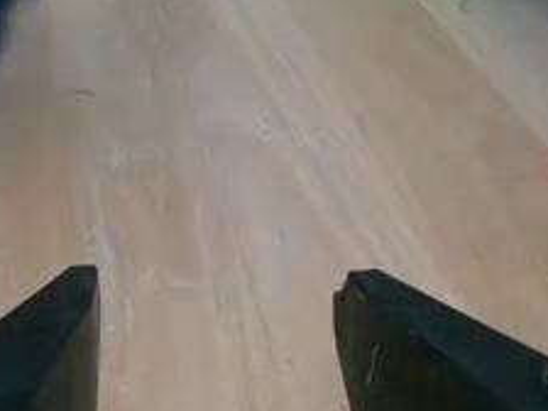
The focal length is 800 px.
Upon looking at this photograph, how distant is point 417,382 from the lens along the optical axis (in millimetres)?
87

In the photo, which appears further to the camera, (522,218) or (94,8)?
(94,8)

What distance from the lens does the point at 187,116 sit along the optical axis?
0.842 ft

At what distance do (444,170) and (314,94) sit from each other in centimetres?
5.3

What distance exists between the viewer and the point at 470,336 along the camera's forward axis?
0.287ft

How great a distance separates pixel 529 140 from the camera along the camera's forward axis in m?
0.245

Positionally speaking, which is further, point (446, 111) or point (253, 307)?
point (446, 111)

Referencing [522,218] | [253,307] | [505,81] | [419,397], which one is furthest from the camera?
[505,81]

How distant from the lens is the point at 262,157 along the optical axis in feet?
0.786

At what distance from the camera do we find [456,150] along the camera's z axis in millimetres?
242

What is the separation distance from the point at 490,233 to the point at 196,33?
136 mm

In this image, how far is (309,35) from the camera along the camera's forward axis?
0.293 m

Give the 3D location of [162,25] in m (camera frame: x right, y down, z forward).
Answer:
(-0.043, -0.069, 0.303)

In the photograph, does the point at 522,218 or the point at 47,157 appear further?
the point at 47,157

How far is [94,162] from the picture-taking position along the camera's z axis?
239mm

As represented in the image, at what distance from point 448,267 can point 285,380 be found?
0.053 metres

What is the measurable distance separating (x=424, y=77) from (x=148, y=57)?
9.6cm

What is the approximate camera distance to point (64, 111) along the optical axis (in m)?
0.260

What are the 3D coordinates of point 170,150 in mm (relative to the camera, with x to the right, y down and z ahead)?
(-32, -17, 243)

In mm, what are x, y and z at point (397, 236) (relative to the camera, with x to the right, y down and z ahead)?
(31, 8, 215)

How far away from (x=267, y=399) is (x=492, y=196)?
90 mm

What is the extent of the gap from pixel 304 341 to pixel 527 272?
5.8cm

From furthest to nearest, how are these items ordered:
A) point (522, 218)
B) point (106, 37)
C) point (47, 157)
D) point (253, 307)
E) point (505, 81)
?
point (106, 37)
point (505, 81)
point (47, 157)
point (522, 218)
point (253, 307)
